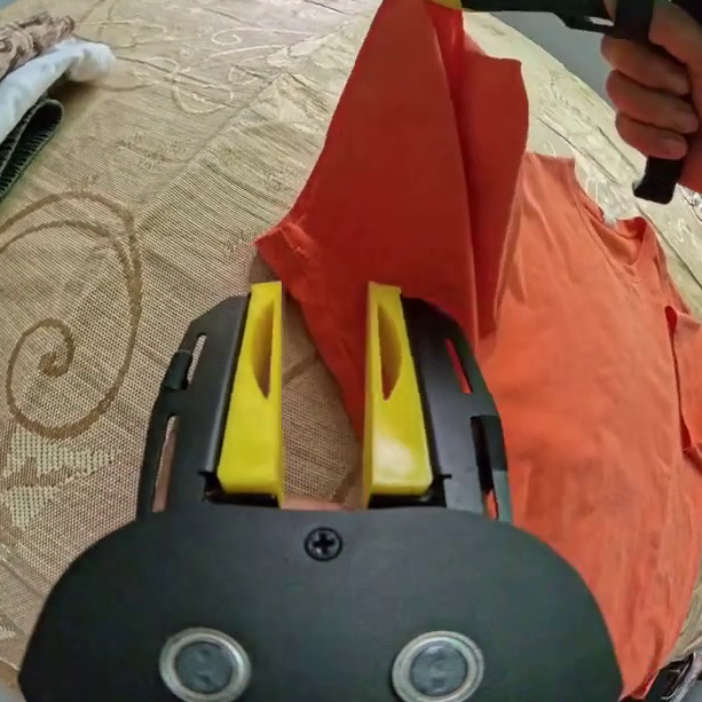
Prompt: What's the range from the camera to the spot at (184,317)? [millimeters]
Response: 179

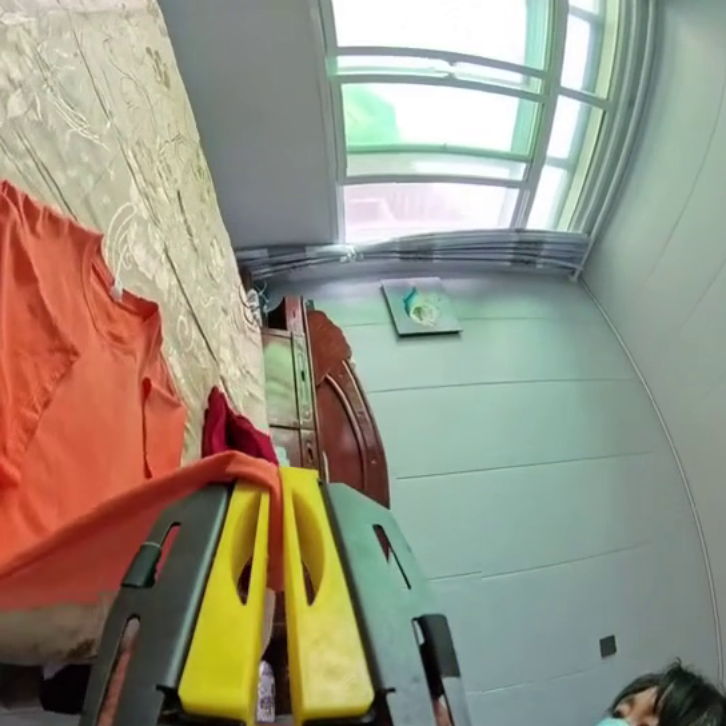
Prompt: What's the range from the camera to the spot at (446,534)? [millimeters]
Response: 1972

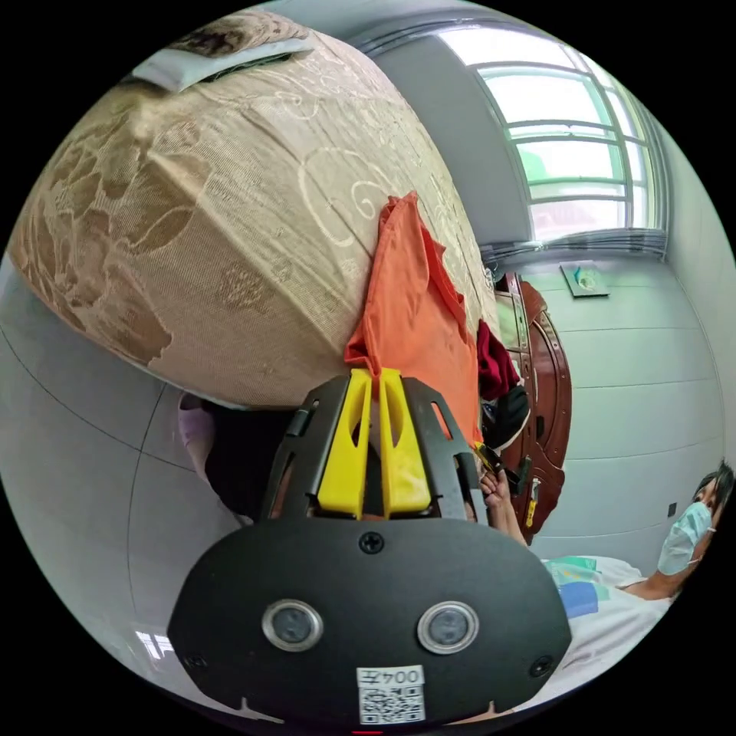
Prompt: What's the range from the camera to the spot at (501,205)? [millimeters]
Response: 1731

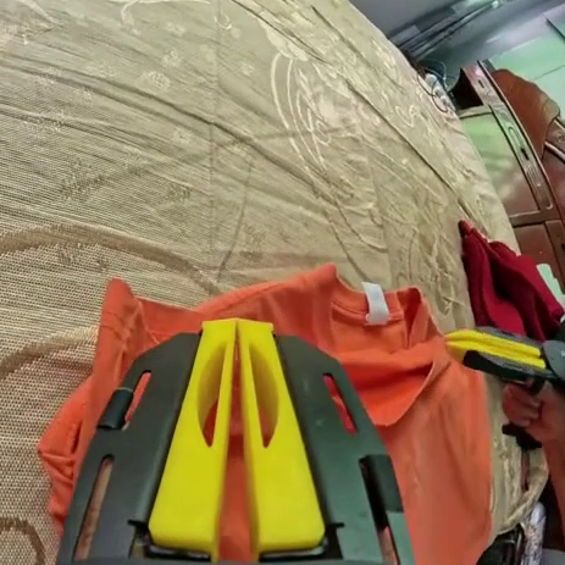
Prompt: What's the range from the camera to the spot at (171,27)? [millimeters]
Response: 328

